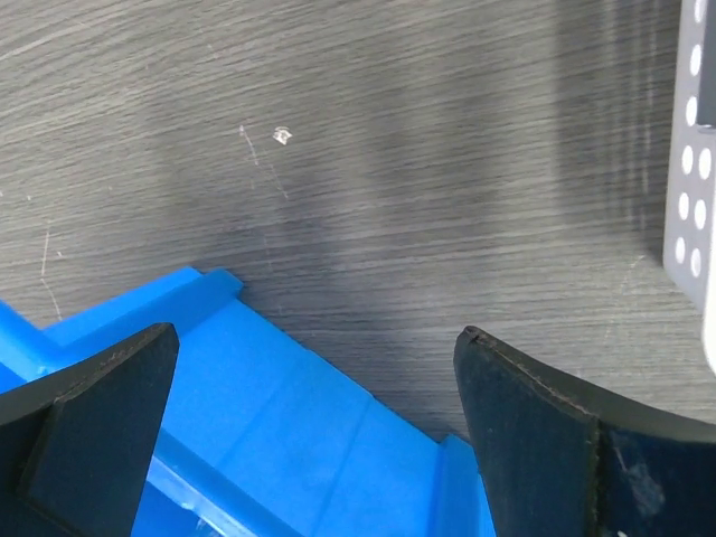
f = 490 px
1. Need to know the nearer one: pixel (x=279, y=416) or pixel (x=161, y=115).
pixel (x=279, y=416)
2. What's the z-distance of pixel (x=465, y=31) from the camera (centimeters)? Roughly is fine.
about 19 cm
3. Can you tell how far pixel (x=406, y=440) is from the camera (centimeters)? Roughly is fine.
about 22 cm
